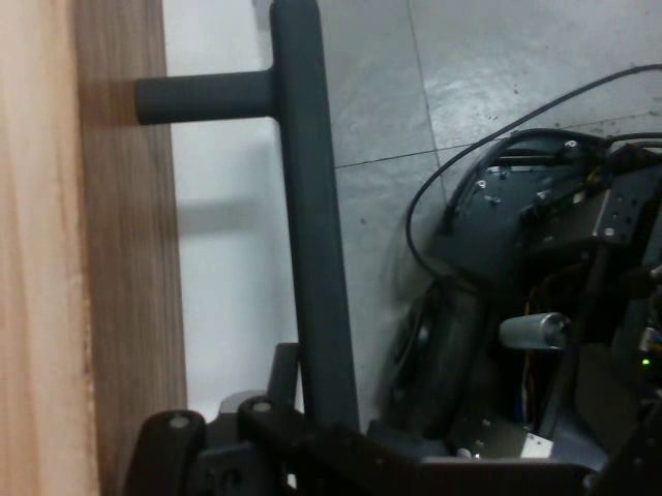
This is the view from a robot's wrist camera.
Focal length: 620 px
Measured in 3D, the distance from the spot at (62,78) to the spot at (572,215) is 54.7 cm.
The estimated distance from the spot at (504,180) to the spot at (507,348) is 18.0 cm.
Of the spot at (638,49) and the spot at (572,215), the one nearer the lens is the spot at (572,215).
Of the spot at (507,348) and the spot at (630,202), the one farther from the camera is the spot at (507,348).
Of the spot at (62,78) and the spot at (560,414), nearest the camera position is the spot at (62,78).
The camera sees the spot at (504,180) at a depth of 67.4 cm.
